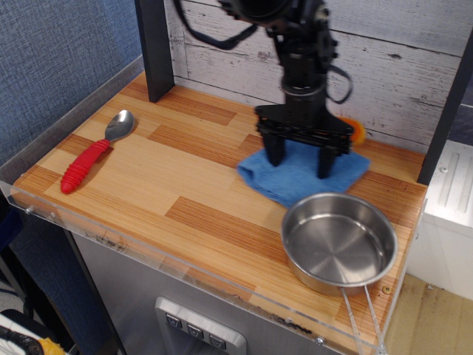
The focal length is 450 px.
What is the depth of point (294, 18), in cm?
32.4
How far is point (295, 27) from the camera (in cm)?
31.7
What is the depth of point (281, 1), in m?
0.282
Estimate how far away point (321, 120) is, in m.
0.439
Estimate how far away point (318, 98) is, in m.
0.425
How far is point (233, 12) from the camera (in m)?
0.319
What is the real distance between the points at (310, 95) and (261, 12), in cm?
12.9
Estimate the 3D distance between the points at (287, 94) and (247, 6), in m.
0.132
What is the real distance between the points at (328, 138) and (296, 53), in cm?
10.1
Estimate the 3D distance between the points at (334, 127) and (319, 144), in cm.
2.8
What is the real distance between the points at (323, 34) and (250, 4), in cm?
9.4
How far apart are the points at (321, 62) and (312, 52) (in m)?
0.011
